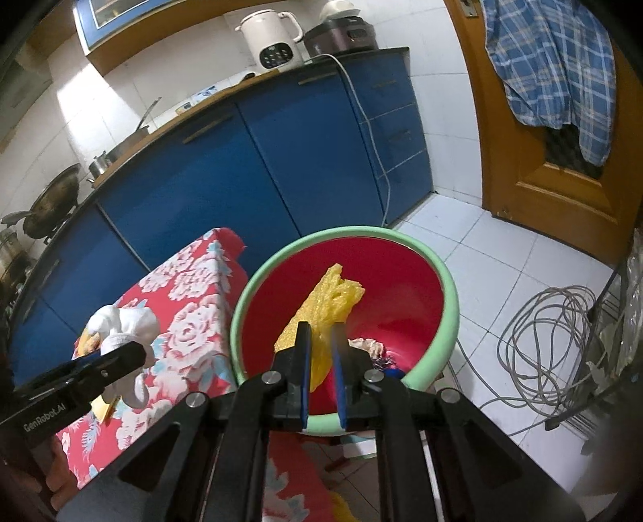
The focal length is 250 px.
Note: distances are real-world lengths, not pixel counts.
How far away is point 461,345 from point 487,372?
123mm

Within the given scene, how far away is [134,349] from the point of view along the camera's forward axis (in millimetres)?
125

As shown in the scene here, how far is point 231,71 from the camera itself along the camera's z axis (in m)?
0.839

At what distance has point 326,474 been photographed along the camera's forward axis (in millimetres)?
493

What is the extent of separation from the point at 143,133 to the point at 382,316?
3.065ft

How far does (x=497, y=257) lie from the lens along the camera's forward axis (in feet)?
2.544

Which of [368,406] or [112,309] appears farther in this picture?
[112,309]

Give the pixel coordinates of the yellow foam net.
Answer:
[325,309]

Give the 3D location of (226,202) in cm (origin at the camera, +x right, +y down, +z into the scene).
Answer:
(-26.6, -18.3, 65.6)

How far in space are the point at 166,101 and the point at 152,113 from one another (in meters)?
0.083

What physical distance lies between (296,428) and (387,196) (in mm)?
1046

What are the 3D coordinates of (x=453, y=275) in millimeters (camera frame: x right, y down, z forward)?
(488, 34, 811)

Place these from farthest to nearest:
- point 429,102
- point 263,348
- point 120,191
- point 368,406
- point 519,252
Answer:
point 429,102 > point 519,252 > point 120,191 > point 263,348 > point 368,406

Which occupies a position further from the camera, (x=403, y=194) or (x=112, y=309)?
(x=403, y=194)

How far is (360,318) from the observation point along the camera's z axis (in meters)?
0.415

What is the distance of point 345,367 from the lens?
0.082 meters

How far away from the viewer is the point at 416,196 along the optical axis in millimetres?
1111

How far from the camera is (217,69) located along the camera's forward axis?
2.620ft
